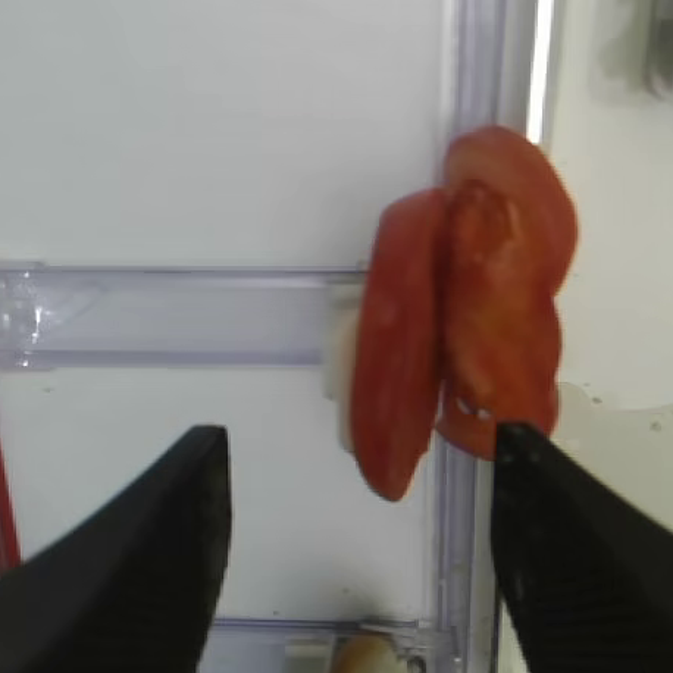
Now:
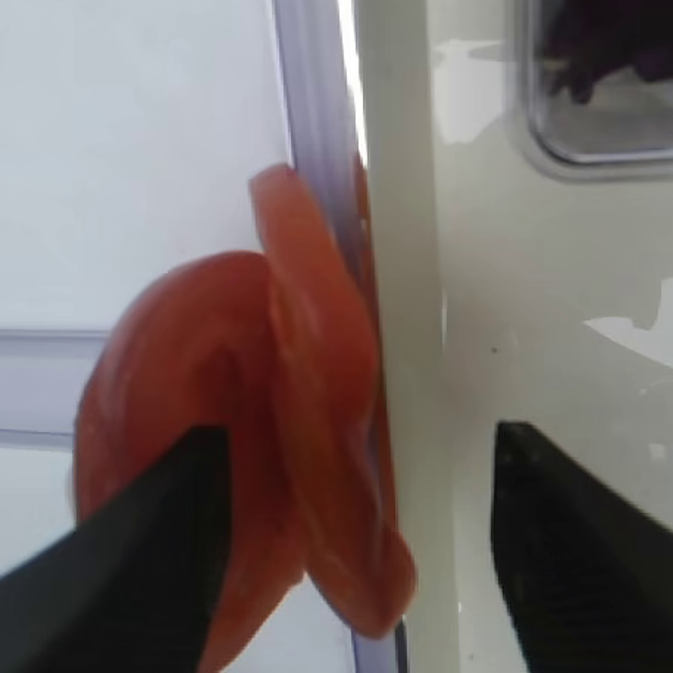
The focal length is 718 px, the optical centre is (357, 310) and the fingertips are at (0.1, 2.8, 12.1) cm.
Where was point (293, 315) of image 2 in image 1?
[511, 222]
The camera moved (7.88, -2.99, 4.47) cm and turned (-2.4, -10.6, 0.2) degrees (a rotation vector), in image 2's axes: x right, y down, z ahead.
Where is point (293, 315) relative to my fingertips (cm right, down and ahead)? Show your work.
Same point in image 1: (511, 222)
Lens distortion: small
With the camera's turn undone = (511, 222) rotated by (2.4, 10.6, -0.2) degrees = (659, 184)
Parallax in x = 659 - 293 = 366 px
Pixels from centre = 659 - 357 = 302 px
Depth = (focal length * move right - pixels from centre * move ahead) / parallax = (718 * 7.88 - 302 * 4.47) / 366 = (5657.84 - 1349.94) / 366 = 4307.9 / 366 = 11.8 cm
Right of the camera = (x - centre x) * depth / focal length = (293 - 357) * 11.8 / 718 = -1.1 cm
Down from the camera = (y - centre y) * depth / focal length = (315 - 310) * 11.8 / 718 = 0.1 cm
From the fingertips = (right, down, depth) - fingertips = (-1.1, 0.1, 11.8) - (0.1, 2.8, 12.1) = (-1.2, -2.7, -0.3) cm
Is that point where the fingertips would close? no
